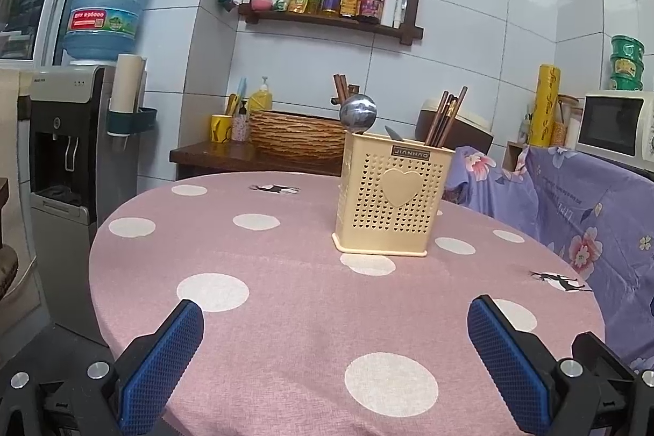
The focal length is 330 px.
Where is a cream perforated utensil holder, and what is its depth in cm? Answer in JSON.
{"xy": [392, 183], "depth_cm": 41.4}
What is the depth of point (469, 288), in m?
0.381
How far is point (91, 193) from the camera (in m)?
0.774
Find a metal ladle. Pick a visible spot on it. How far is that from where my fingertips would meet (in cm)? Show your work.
Where the fingertips would meet: pixel (334, 292), depth ≈ 13.1 cm
Metal ladle: pixel (356, 111), depth ≈ 39.7 cm
Ahead = object depth - fingertip depth = 39.7 - 13.1 = 26.6 cm
Right of the fingertips ≈ 2.7 cm
Down from the fingertips ≈ -15.2 cm
Straight-line distance = √(ahead² + right² + down²) = √(26.6² + 2.7² + (-15.2)²) = 30.8 cm
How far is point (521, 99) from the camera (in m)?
1.307
